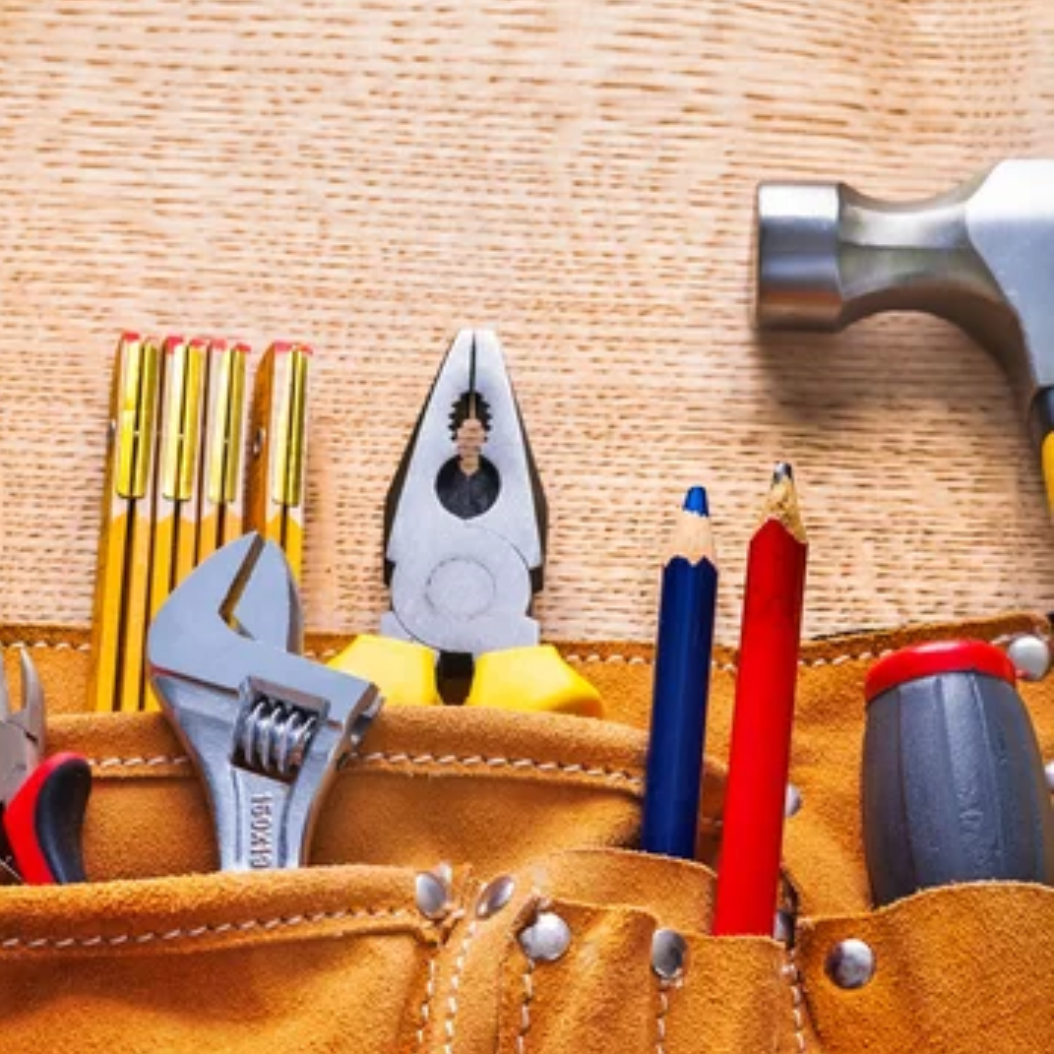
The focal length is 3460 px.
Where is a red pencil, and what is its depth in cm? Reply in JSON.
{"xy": [763, 715], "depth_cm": 54.9}
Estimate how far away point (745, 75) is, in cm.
66.3
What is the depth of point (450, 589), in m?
0.595
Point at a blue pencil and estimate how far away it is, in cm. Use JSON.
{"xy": [680, 686], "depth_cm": 56.6}
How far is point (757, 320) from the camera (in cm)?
64.4
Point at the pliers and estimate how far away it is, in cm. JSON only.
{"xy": [467, 553], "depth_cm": 59.6}
